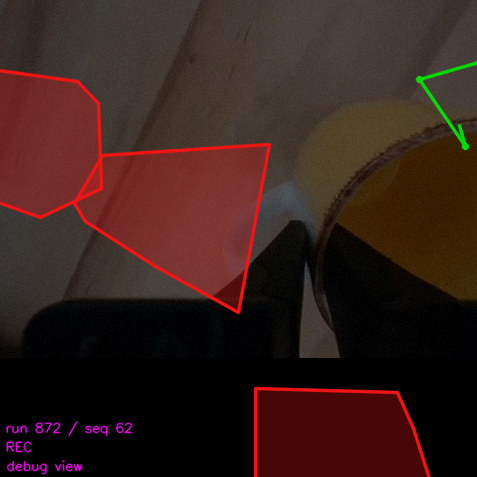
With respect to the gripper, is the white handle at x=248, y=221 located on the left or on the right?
Aligning the TCP with the white handle at x=248, y=221 requires a shift to the left.

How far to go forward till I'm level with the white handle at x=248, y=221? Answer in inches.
The forward distance from the fingertips along the gripper's pointing direction to the white handle at x=248, y=221 is 3.5 inches.

